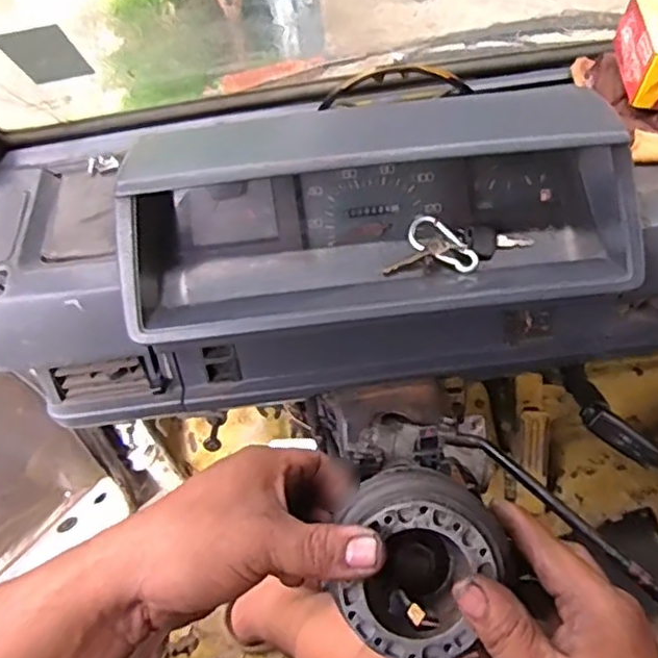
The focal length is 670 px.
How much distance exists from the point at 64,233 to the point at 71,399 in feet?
0.50

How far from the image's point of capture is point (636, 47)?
0.54 meters

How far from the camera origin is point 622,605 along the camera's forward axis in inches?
12.08

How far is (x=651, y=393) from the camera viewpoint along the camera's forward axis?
3.651ft

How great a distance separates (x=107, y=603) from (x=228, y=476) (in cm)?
8.1

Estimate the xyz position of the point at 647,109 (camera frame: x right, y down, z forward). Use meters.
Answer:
(0.271, -0.187, 0.546)

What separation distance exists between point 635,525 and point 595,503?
0.225ft

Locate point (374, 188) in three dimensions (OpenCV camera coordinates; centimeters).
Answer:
(3.9, -11.7, 55.0)

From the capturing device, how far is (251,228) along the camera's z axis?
0.57m

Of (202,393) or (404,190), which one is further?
(202,393)

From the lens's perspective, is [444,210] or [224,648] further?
[224,648]

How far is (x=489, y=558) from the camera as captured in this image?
0.34 m

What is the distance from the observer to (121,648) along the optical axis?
1.139 ft

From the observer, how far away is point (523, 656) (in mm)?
307

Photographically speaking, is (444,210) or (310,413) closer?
(444,210)

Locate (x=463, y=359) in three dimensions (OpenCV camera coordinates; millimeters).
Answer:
(124, 28, 602)

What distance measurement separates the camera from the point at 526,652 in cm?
30.7

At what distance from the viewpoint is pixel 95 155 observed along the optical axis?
2.055 feet

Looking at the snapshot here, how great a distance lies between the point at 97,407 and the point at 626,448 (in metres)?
0.52

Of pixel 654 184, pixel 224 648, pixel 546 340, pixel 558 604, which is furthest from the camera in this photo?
pixel 224 648

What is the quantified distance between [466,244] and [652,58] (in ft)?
0.69

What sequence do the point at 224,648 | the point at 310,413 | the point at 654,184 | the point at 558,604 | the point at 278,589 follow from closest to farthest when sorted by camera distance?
the point at 558,604, the point at 654,184, the point at 310,413, the point at 278,589, the point at 224,648

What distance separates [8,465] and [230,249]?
0.52 meters
